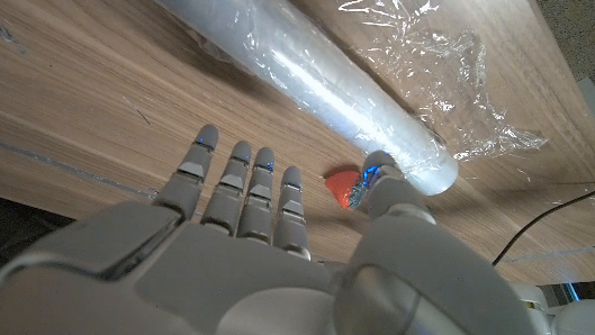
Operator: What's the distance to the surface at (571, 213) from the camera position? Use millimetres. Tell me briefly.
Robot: Close to 369 millimetres.
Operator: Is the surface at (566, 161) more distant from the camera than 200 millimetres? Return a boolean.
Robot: true
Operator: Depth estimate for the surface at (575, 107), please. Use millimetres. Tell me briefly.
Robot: Maybe 235 millimetres.
